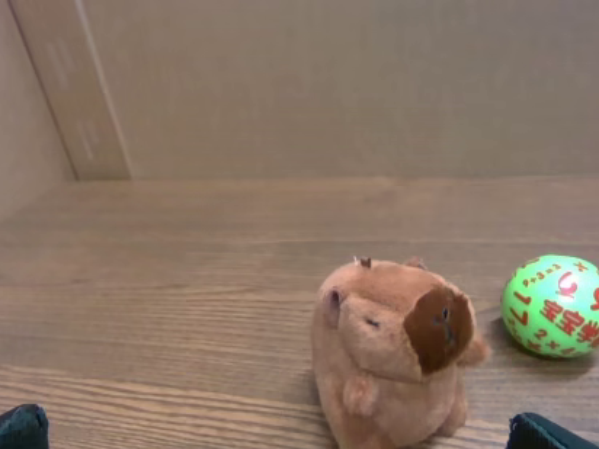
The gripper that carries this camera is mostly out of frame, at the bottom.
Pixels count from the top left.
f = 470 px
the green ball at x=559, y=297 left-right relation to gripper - Right
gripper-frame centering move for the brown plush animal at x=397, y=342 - Right by 53 mm, down by 52 mm
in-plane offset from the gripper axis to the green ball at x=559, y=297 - Right by 165 mm, down by 68 mm
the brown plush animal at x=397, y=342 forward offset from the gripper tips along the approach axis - 103 mm
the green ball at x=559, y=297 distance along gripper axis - 170 mm
